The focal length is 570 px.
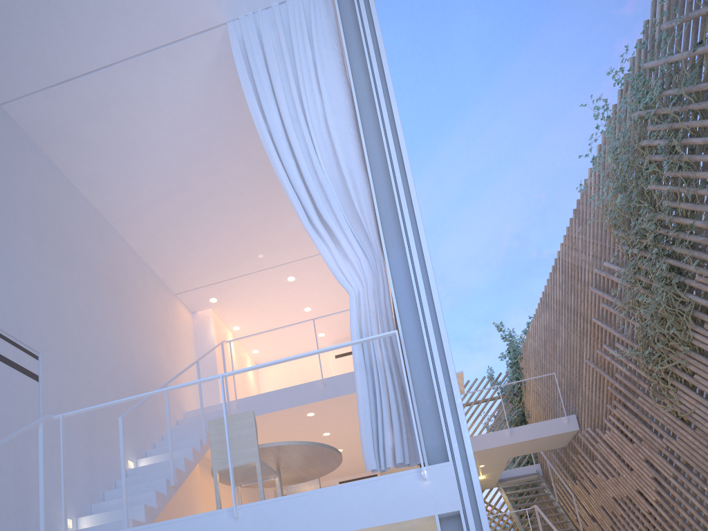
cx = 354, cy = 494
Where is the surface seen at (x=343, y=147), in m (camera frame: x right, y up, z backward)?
(-0.04, 1.42, -2.33)

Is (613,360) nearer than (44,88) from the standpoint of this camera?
No

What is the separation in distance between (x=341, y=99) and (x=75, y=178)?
1.85m

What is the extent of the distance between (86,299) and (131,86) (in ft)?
3.62

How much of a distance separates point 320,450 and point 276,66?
1.69 m

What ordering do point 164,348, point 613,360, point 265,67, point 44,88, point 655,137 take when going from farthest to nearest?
1. point 613,360
2. point 164,348
3. point 655,137
4. point 44,88
5. point 265,67

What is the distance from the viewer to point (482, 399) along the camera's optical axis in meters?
7.87

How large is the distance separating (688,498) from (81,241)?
409 centimetres

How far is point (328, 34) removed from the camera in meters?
2.49

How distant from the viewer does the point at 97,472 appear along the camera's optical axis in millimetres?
3038

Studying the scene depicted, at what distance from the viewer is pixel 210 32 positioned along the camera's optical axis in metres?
2.68

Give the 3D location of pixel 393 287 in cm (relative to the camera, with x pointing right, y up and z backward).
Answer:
(14, 75, -207)

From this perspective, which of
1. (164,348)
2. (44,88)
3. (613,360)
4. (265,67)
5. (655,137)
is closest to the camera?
(265,67)

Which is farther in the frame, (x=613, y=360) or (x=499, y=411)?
(x=499, y=411)

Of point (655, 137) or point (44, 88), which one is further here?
point (655, 137)

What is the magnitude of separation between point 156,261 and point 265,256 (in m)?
0.78

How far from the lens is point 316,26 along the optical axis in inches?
99.4

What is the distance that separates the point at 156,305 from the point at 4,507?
2271 millimetres

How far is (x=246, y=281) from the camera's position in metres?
4.48

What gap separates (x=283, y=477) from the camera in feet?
9.24

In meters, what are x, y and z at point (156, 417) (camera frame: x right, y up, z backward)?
(-1.32, 0.51, -3.80)

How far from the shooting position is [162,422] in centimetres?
387

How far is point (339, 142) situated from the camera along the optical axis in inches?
92.0
